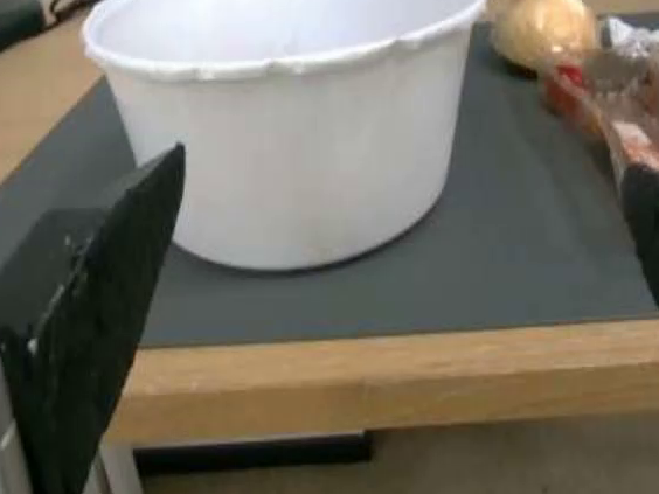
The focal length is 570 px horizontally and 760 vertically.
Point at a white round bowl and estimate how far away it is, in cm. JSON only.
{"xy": [300, 70], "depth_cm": 24.7}
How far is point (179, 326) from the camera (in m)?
0.288
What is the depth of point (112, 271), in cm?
9.8
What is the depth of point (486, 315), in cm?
27.7
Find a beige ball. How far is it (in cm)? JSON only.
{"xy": [546, 26], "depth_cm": 45.8}
